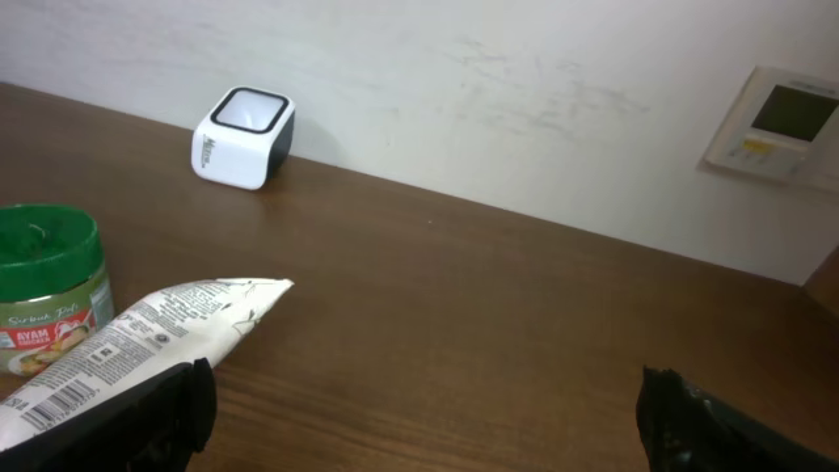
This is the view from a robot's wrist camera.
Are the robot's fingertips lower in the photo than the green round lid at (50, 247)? yes
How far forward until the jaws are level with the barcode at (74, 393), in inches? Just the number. 3.1
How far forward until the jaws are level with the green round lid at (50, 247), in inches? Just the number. 5.3
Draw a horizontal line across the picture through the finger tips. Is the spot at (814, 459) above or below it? below
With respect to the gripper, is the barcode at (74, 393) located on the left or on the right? left
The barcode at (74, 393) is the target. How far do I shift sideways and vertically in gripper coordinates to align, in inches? 6.5 left / 3.3 down
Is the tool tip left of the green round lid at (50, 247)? no
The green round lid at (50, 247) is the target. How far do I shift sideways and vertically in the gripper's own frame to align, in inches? 8.0 left / 1.3 down
